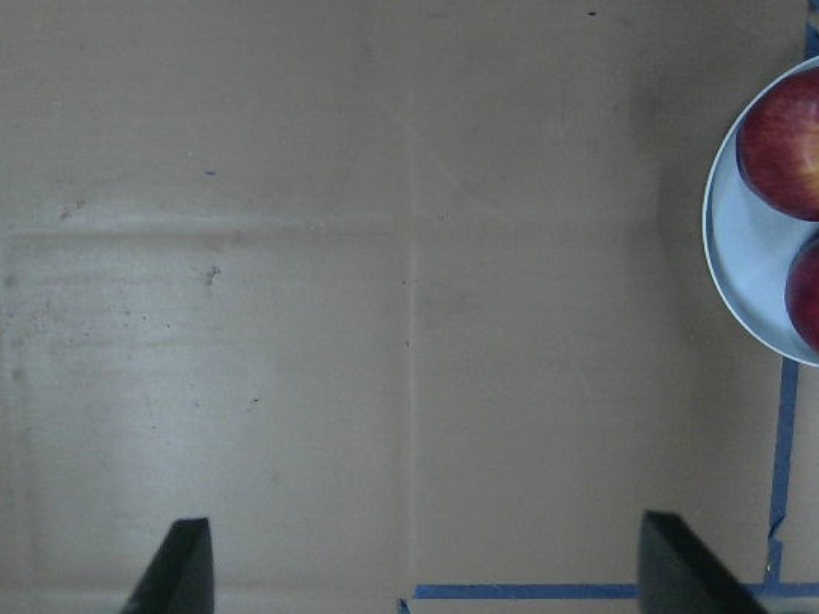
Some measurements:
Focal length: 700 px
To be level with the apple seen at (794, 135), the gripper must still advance 19.5 centimeters.
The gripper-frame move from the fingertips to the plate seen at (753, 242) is 20.9 centimeters right, 5.5 centimeters up and 25.6 centimeters forward.
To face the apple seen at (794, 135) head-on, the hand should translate 19.4 centimeters right and 11.0 centimeters up.
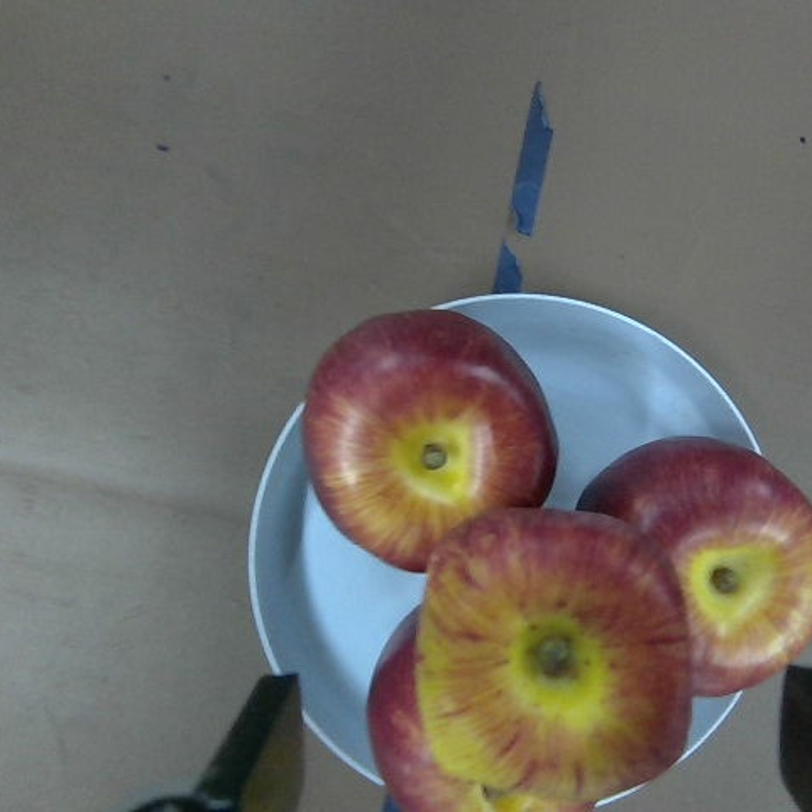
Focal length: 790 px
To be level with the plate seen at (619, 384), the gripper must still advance 12.6 centimeters.
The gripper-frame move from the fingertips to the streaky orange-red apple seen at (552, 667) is 0.3 centimeters right, 0.5 centimeters up and 0.1 centimeters forward.
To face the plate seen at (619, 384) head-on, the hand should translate 3.7 centimeters right and 5.3 centimeters up.
